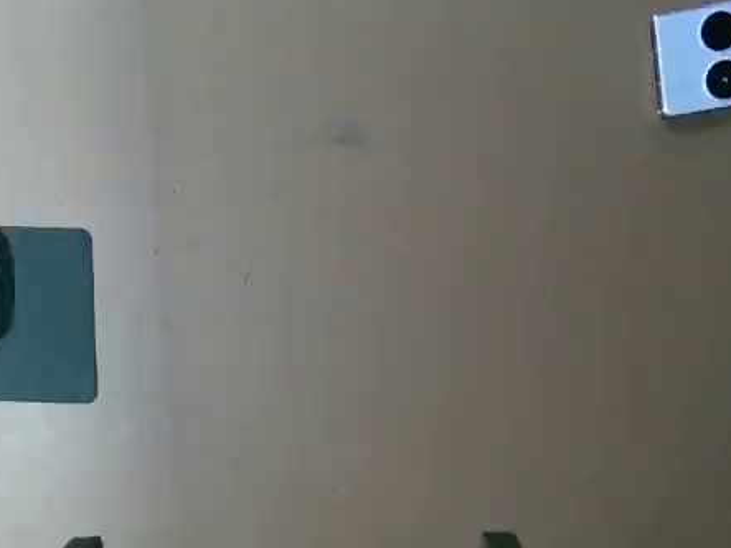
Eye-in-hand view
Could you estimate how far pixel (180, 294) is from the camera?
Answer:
The distance from the camera to pixel (180, 294) is 576 mm.
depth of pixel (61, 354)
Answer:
Seen from the camera, pixel (61, 354) lies at a depth of 577 mm.
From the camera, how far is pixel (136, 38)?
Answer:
The depth at pixel (136, 38) is 560 mm.
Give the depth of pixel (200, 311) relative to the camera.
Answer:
The range from the camera to pixel (200, 311) is 578 mm.
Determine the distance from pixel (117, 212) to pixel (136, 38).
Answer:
Straight-line distance, pixel (117, 212) to pixel (136, 38): 152 mm.
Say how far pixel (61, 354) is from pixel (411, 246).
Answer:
distance from pixel (61, 354) to pixel (411, 246) is roughly 338 mm
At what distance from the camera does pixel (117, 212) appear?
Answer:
Measured from the camera, pixel (117, 212) is 570 mm away.
